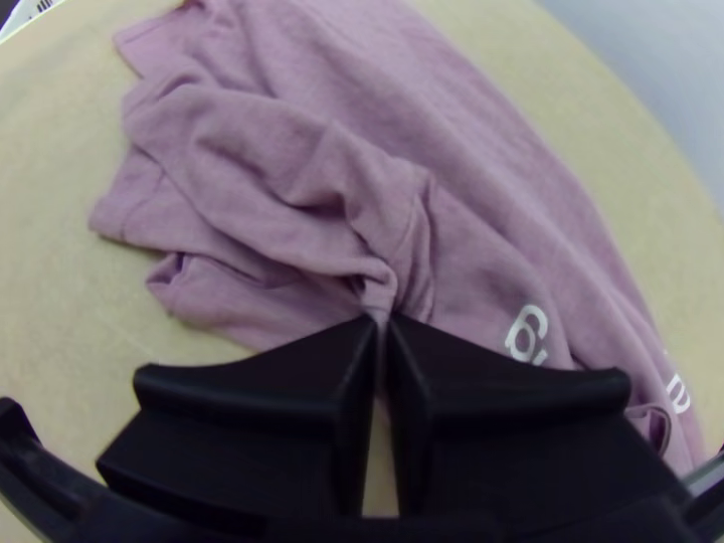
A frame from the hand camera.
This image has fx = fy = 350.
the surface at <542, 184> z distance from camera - 5.8 inches.
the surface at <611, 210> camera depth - 6.2 inches.
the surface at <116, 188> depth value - 5.0 inches.
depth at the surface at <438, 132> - 5.2 inches.
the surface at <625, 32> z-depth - 8.9 inches.
